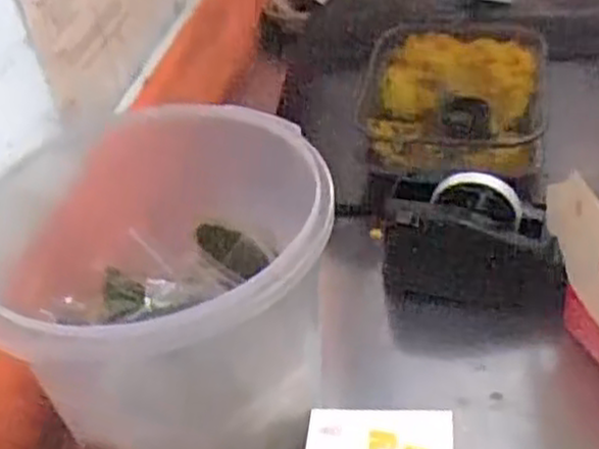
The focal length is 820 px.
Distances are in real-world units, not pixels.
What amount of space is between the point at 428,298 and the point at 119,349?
1.221ft

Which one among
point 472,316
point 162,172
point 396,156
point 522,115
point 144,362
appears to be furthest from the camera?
point 522,115

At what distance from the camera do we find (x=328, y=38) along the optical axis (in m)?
1.112

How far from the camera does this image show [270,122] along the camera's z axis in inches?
24.54

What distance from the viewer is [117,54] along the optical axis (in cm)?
75.2

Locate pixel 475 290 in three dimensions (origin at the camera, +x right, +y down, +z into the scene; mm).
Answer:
(163, 61, 757)

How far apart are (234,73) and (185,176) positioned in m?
0.474

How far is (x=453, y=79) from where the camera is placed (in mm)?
974

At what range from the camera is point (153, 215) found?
68.7cm

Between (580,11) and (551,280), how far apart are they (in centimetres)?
48.4

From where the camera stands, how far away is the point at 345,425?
61.7 cm

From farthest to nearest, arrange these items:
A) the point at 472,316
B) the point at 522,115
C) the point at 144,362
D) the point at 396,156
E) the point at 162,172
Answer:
the point at 522,115
the point at 396,156
the point at 472,316
the point at 162,172
the point at 144,362

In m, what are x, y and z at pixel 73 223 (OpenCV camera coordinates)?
(-0.188, 0.000, 0.690)

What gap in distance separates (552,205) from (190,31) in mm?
545

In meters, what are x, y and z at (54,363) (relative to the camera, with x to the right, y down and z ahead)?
(-0.144, 0.082, 0.484)

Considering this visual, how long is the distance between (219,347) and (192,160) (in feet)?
0.664

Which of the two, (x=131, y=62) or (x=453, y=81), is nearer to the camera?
(x=131, y=62)

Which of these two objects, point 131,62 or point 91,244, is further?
point 131,62

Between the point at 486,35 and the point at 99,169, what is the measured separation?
0.563 metres

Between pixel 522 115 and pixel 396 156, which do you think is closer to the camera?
pixel 396 156

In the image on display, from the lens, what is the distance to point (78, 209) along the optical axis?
27.02 inches

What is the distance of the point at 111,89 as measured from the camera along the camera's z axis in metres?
0.738

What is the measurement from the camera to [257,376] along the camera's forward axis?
1.789 feet
